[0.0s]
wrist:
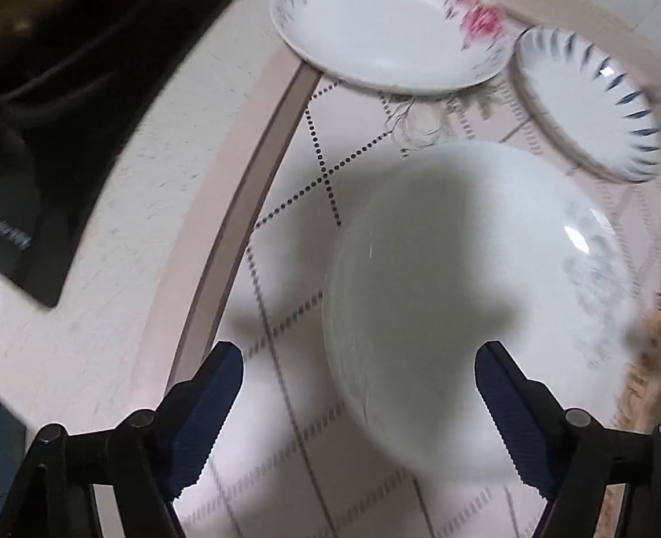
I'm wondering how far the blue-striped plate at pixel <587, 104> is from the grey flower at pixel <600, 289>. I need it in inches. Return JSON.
{"value_in": 8}
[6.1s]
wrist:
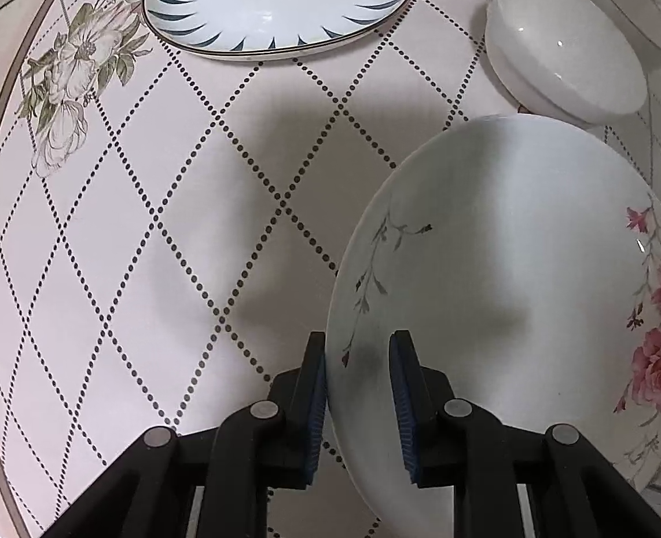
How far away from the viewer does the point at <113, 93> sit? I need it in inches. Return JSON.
{"value_in": 7}
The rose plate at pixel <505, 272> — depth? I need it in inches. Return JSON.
{"value_in": 6}
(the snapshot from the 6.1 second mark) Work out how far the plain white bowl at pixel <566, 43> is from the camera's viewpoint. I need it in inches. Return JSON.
{"value_in": 6}
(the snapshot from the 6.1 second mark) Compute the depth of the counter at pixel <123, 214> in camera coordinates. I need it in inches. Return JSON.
{"value_in": 7}
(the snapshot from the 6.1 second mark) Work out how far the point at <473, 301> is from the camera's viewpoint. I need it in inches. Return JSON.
{"value_in": 6}
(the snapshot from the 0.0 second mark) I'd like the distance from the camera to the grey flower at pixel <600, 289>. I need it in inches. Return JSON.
{"value_in": 8}
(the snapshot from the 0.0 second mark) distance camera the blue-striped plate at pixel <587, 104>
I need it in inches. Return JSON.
{"value_in": 10}
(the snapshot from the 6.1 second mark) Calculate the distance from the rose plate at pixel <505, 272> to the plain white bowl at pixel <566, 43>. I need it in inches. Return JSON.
{"value_in": 6}
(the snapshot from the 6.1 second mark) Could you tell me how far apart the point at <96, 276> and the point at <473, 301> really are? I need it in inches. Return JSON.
{"value_in": 8}
